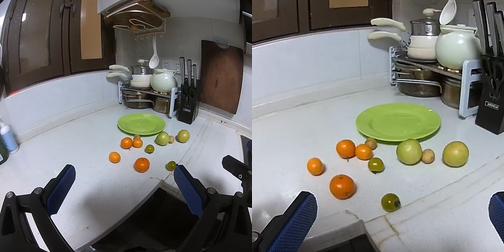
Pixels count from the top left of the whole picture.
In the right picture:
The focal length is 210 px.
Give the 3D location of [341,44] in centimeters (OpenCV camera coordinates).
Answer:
(-14.3, -30.3, 73.8)

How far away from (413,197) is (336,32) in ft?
2.094

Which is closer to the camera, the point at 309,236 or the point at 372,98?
the point at 309,236

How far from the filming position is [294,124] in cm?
60.4

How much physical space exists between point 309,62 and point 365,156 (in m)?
0.475

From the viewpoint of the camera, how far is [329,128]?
22.28 inches

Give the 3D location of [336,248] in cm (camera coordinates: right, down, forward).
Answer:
(-7.2, 19.3, 28.8)

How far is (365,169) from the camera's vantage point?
0.402 meters

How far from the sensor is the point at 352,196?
1.114ft

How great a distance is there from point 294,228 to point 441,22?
0.714m

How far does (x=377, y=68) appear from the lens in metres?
0.843

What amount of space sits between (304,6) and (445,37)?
1.752 feet

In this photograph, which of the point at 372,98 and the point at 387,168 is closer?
the point at 387,168

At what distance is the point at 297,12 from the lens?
2.205 ft

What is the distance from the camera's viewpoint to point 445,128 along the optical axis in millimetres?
525

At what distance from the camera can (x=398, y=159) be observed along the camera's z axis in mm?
422

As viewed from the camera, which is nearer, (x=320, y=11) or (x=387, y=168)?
(x=387, y=168)
